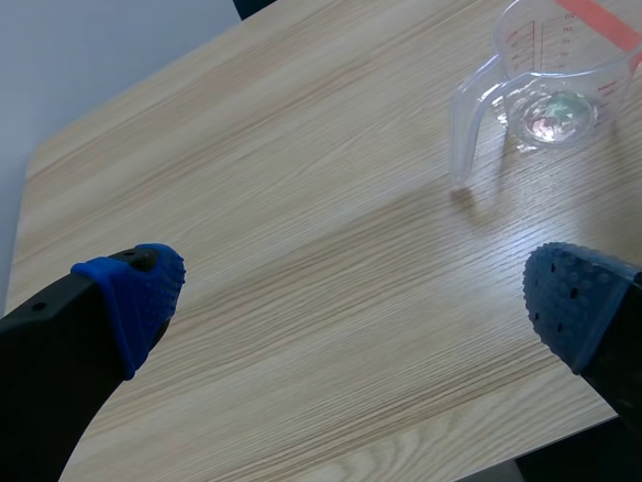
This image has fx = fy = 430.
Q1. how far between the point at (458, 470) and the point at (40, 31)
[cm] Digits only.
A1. 75.1

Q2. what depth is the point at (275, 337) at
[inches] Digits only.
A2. 13.1

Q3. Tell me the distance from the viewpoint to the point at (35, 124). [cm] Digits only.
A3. 62.3

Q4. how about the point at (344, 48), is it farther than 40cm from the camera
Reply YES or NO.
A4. YES

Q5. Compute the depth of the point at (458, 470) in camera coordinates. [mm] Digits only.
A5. 246

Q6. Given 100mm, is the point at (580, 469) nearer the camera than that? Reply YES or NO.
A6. NO

